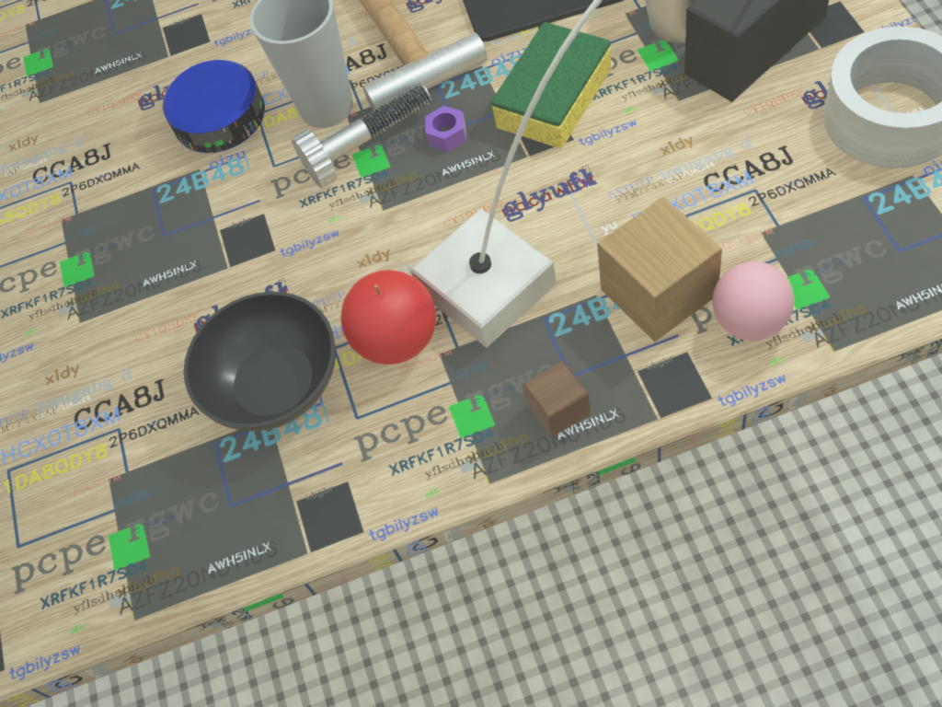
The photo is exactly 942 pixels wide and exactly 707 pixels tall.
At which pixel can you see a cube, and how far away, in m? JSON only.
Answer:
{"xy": [557, 399], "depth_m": 0.771}

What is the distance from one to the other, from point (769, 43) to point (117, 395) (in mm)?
597

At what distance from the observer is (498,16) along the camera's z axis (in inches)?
39.40

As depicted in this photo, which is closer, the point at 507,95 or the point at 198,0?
the point at 507,95

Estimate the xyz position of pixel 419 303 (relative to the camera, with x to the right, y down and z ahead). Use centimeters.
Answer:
(-3.7, -3.6, 80.3)

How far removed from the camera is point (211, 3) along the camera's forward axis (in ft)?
3.54

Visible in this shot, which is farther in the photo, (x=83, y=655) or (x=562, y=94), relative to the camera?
(x=562, y=94)

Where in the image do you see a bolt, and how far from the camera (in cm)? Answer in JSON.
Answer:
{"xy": [354, 134], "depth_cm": 92.4}

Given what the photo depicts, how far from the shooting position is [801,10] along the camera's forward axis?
91.0 cm

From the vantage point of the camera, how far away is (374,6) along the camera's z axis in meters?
1.01

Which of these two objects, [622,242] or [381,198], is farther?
[381,198]

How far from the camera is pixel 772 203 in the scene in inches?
34.10

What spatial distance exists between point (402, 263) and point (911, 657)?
866mm

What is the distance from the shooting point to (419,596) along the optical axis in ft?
4.83

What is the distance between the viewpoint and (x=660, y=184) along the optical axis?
0.89m

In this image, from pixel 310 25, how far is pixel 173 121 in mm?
146

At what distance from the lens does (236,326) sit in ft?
2.81

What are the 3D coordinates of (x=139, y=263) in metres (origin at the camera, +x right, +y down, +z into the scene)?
(-0.279, -0.075, 0.930)

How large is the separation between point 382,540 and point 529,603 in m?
0.71
